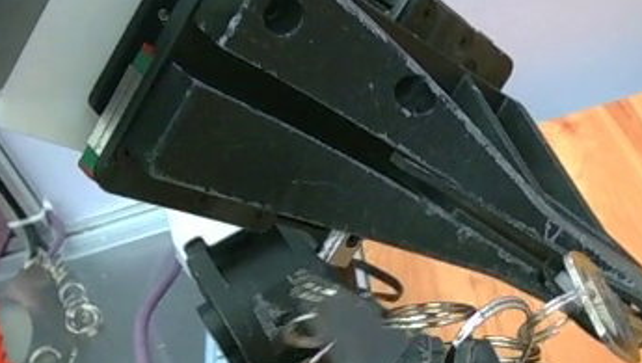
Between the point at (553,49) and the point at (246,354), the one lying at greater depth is the point at (553,49).
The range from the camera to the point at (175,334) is 0.642 metres.
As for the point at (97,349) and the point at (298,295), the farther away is the point at (97,349).
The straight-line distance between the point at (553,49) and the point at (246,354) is 0.455 metres.
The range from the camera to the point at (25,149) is 0.772 metres.
